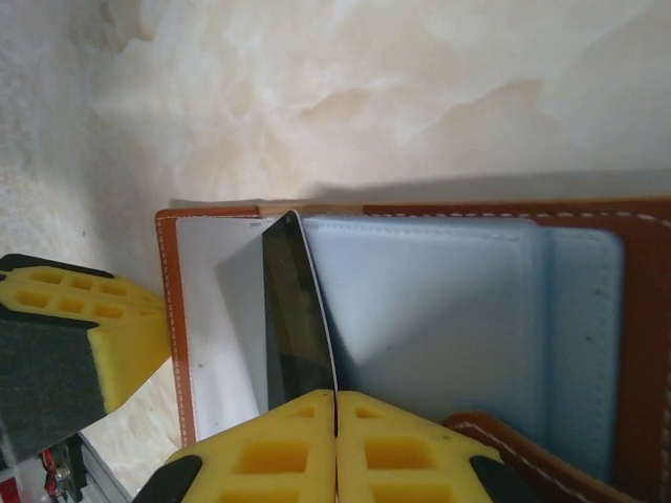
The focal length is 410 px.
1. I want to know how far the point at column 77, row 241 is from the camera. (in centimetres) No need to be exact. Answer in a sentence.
Along the camera's viewing axis, the point at column 77, row 241 is 24 cm out.
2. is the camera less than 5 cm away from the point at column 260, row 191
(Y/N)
N
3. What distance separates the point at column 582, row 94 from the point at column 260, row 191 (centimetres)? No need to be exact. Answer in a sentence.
distance from the point at column 582, row 94 to the point at column 260, row 191 is roughly 8 cm
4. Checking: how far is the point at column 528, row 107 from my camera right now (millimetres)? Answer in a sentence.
The estimated depth of the point at column 528, row 107 from the camera is 71 mm.
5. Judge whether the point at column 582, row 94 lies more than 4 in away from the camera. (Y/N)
N
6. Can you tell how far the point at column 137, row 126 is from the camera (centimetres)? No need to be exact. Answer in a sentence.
The camera sees the point at column 137, row 126 at a depth of 17 cm.
